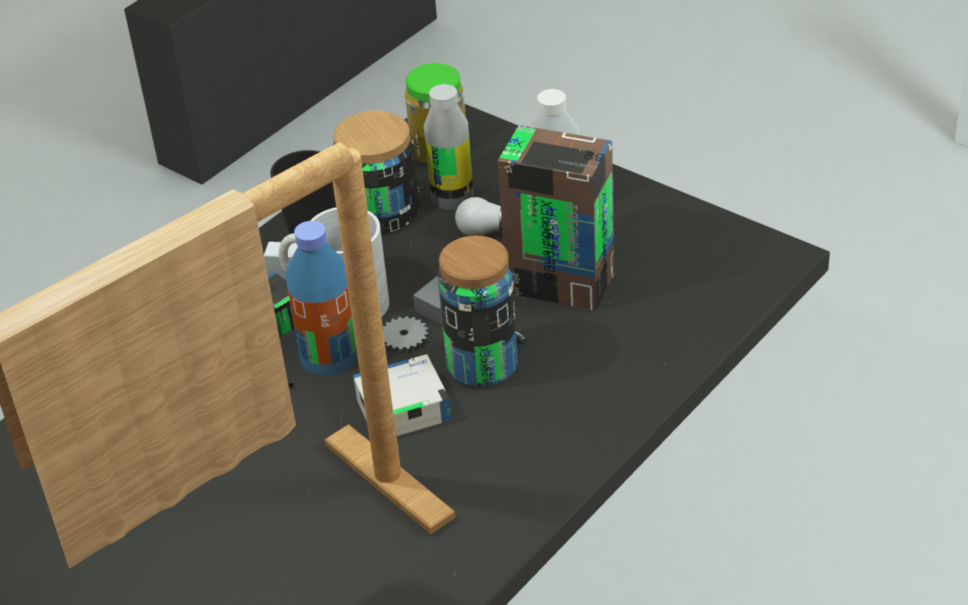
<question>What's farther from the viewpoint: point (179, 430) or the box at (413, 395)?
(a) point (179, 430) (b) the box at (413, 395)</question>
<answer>b</answer>
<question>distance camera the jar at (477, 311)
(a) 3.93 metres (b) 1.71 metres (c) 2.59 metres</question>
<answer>b</answer>
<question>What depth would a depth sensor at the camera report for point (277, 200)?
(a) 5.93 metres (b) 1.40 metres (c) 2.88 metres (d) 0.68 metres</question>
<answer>b</answer>
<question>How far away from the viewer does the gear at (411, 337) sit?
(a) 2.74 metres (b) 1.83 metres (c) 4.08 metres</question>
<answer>b</answer>
